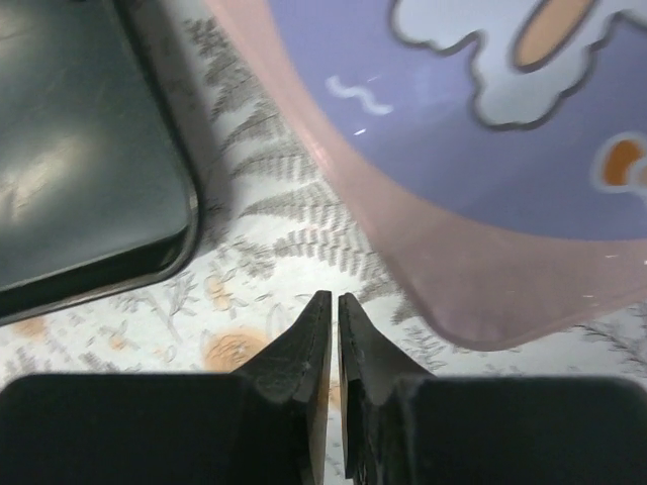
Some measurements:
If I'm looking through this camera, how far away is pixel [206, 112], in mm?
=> 191 millimeters
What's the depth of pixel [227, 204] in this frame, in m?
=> 0.202 meters
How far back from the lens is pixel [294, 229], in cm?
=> 19.7 centimeters
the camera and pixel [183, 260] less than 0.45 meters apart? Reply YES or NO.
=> YES
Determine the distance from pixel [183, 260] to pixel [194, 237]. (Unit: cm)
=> 1.2 centimeters
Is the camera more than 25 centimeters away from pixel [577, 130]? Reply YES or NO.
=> NO
